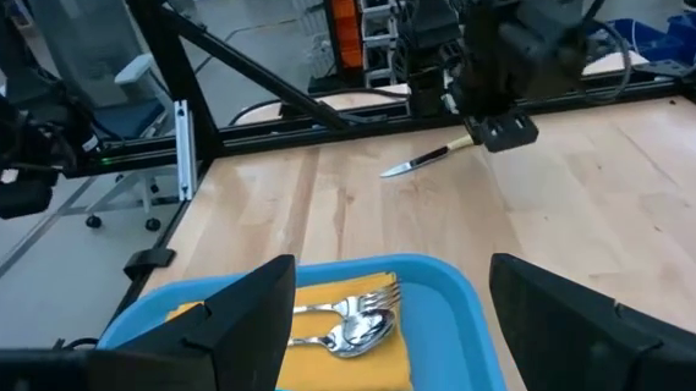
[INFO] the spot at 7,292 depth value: 1.771 m
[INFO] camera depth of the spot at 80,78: 1.966 m
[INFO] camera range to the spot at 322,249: 0.447 m
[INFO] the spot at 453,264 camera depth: 0.396 m
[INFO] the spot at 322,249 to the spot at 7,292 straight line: 2.030 m
